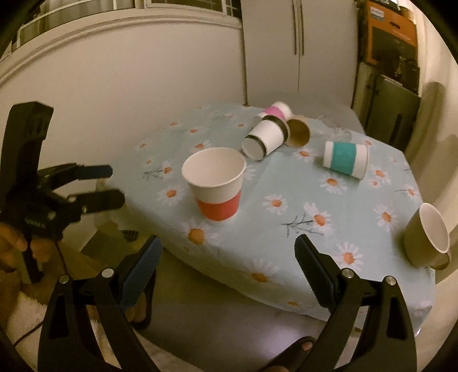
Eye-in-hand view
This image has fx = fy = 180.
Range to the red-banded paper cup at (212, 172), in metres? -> I'd estimate 0.200 m.
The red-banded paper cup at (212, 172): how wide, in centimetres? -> 6.6 cm or so.
